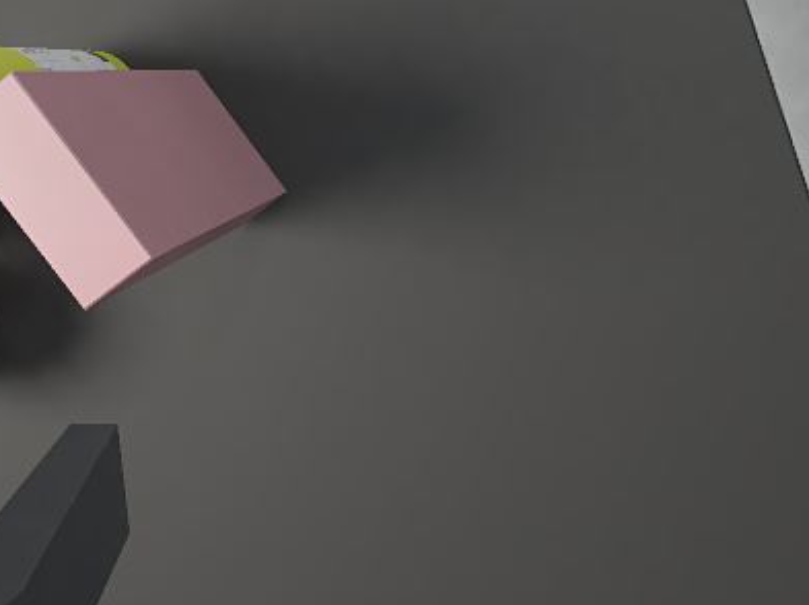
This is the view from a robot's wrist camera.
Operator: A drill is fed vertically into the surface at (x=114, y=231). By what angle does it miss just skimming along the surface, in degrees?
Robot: Approx. 89°
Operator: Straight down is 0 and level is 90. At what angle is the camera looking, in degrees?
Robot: Approx. 17°
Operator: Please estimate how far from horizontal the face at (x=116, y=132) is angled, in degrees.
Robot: Approx. 90°
